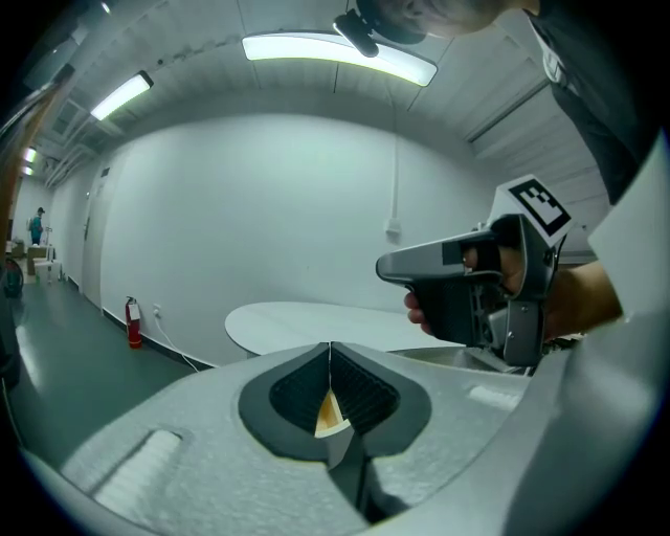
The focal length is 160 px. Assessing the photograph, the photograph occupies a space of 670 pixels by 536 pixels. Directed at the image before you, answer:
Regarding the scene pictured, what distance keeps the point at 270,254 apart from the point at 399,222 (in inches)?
34.81

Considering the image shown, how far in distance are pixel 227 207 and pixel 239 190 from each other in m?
0.147

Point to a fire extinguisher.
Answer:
(132, 322)

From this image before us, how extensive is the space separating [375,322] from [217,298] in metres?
1.041

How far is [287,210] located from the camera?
0.974 m

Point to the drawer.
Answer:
[329, 414]

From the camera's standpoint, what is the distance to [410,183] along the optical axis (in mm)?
1054

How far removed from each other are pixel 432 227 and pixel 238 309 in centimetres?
136.1

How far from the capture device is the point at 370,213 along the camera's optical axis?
1.025 metres

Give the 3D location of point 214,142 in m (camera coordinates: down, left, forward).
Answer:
(-1.010, 0.972, 0.891)

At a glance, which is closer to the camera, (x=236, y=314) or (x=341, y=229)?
(x=236, y=314)

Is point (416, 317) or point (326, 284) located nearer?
point (416, 317)

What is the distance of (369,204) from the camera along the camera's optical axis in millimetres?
1023

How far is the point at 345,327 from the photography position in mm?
659

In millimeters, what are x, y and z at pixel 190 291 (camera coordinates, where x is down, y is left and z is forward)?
(180, 1060, 917)

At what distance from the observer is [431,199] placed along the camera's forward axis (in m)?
1.075

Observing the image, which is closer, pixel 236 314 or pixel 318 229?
pixel 236 314

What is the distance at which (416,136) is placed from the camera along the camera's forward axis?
1.057 metres

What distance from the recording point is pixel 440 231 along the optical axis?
1.087m
